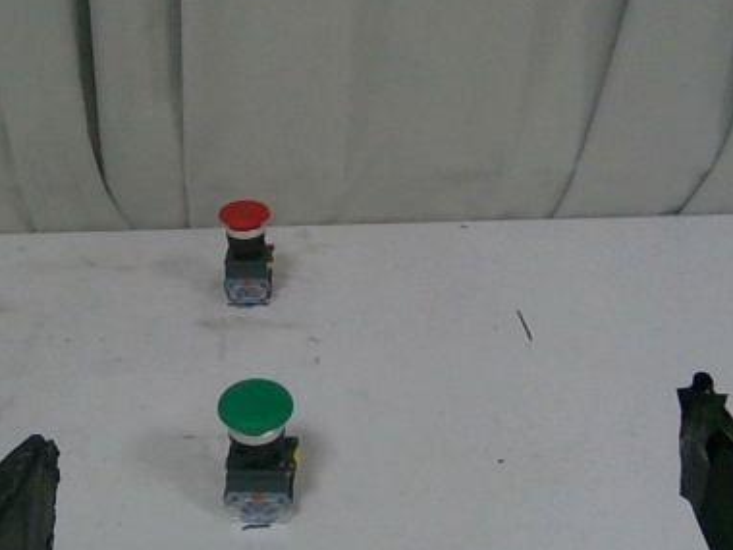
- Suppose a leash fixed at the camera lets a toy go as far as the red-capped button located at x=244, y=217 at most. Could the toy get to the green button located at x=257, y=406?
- yes
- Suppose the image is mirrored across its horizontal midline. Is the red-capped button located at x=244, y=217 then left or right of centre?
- left
